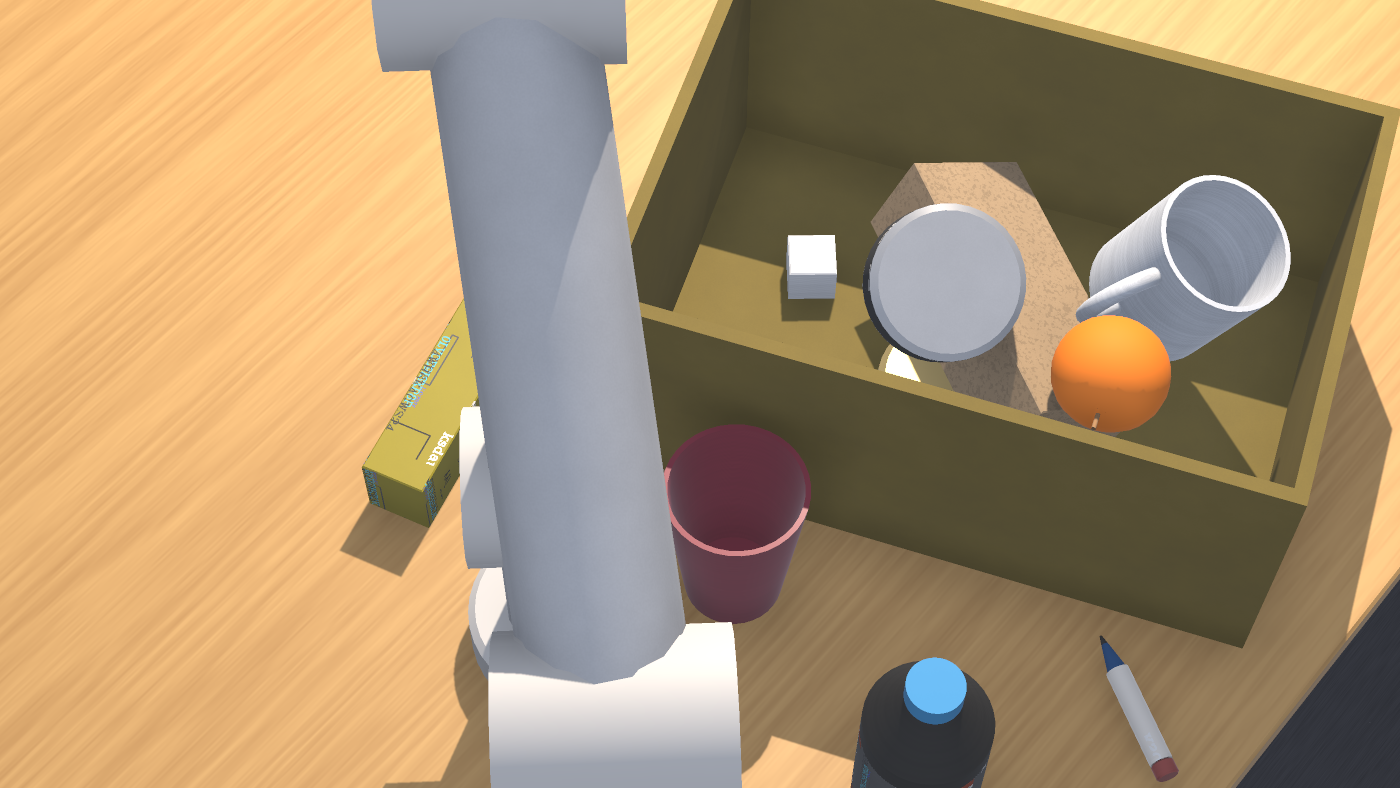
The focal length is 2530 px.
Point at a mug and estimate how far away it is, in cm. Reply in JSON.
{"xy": [1206, 251], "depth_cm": 144.5}
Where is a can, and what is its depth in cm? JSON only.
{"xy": [944, 283], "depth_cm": 135.4}
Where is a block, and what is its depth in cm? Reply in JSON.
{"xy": [811, 266], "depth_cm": 150.4}
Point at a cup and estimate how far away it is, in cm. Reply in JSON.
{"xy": [736, 512], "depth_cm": 142.2}
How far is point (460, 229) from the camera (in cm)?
89.7
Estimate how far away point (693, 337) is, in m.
1.32
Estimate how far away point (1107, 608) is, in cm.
142.5
